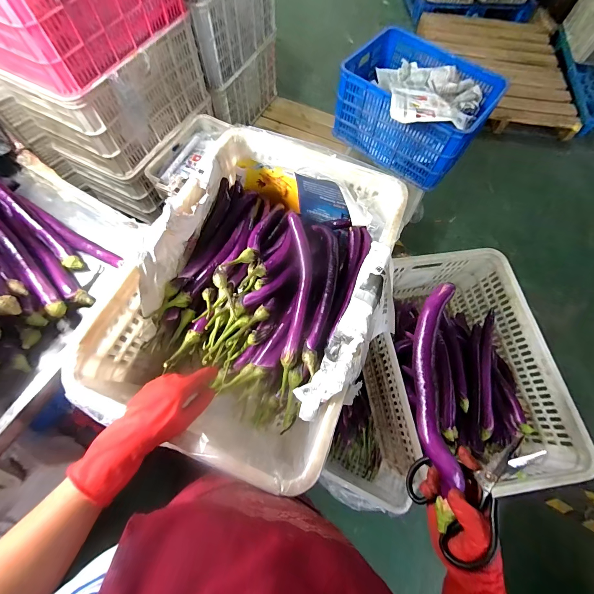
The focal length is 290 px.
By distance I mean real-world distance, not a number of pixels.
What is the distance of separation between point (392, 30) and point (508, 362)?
150.4cm

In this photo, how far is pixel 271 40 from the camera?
156.4 cm

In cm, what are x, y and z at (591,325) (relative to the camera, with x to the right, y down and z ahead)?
(152.3, 14.6, 151.2)

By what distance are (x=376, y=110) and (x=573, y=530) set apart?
73.42 inches

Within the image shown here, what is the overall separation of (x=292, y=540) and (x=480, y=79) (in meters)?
1.76

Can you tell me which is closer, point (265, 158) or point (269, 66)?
point (265, 158)

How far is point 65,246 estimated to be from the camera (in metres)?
0.61

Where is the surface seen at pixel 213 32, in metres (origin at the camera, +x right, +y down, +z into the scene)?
(-0.342, -1.076, 1.189)

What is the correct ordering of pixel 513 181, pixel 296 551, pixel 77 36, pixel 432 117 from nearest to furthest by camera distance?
pixel 296 551, pixel 77 36, pixel 432 117, pixel 513 181

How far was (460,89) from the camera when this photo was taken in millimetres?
1331

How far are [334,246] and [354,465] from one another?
0.99m

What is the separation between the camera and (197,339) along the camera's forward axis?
1.957 ft

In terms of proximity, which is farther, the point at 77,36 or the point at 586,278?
the point at 586,278

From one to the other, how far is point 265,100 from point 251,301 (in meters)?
1.70

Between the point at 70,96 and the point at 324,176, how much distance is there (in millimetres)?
840

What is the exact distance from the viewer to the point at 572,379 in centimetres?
155.9

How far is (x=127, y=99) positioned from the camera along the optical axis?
1.01m

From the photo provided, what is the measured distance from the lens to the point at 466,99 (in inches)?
51.84

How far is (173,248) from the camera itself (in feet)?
1.88

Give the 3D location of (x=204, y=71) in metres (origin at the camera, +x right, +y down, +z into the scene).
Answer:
(-0.406, -0.989, 1.285)

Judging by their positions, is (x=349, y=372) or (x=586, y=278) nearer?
(x=349, y=372)

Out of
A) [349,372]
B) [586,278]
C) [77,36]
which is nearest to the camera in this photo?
[349,372]

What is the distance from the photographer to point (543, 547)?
1156 mm
